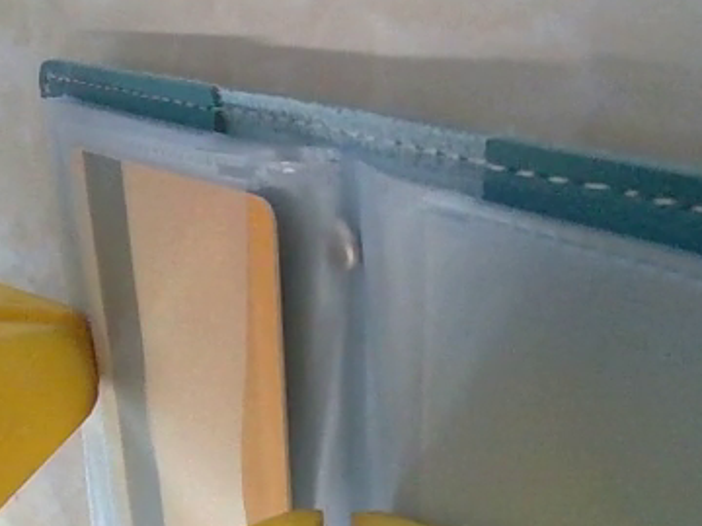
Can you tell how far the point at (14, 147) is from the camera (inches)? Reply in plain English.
The camera is separated from the point at (14, 147) by 6.9 inches.
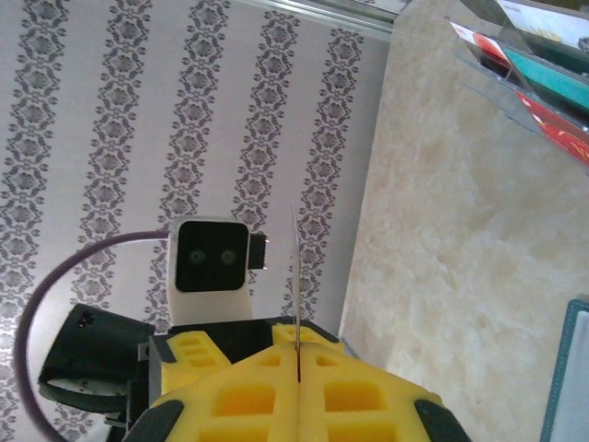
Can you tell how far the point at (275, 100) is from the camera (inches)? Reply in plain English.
The camera is separated from the point at (275, 100) by 27.7 inches.
